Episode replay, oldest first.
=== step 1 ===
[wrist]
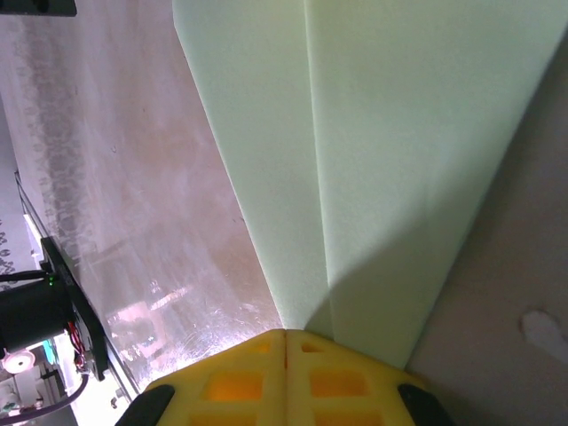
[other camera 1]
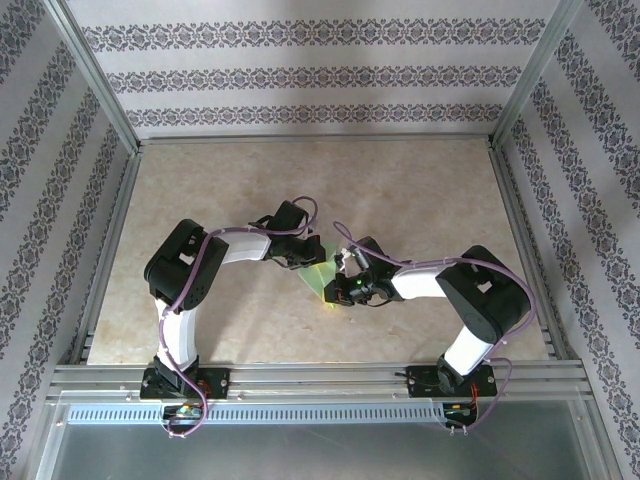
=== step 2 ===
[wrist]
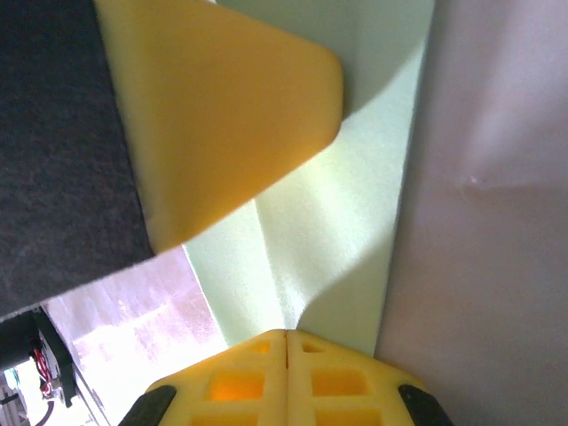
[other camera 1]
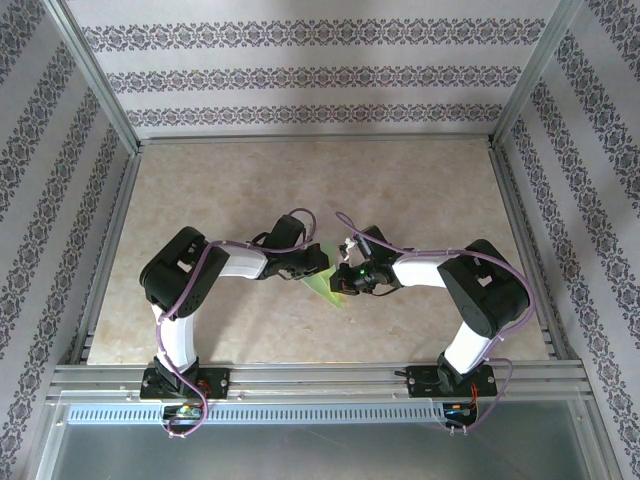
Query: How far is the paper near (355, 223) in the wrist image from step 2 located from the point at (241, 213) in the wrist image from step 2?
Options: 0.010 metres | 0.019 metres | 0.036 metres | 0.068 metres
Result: 0.036 metres
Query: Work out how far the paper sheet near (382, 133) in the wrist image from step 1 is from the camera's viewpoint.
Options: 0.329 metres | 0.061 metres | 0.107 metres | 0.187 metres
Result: 0.061 metres
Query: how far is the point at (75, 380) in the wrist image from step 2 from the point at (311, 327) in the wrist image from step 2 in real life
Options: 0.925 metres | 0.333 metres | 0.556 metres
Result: 0.333 metres
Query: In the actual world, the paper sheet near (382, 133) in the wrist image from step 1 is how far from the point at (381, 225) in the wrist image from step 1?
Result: 0.017 metres.
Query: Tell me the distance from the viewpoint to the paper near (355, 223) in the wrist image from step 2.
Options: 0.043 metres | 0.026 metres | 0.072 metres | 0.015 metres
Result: 0.072 metres
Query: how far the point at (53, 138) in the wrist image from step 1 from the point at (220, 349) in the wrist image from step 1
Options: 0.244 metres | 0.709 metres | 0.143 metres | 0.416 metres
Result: 0.244 metres
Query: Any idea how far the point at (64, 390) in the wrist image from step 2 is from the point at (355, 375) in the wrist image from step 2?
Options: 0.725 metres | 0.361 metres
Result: 0.361 metres
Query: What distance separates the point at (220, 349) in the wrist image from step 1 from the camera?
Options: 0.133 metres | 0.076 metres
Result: 0.133 metres
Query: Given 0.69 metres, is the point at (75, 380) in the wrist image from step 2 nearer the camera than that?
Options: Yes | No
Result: Yes
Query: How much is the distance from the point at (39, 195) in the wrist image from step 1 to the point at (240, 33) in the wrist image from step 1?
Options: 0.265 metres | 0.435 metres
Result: 0.435 metres
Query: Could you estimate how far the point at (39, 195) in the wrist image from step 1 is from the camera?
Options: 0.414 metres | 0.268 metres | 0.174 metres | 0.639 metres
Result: 0.414 metres
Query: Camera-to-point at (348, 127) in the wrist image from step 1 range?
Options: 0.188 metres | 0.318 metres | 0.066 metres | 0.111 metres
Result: 0.066 metres
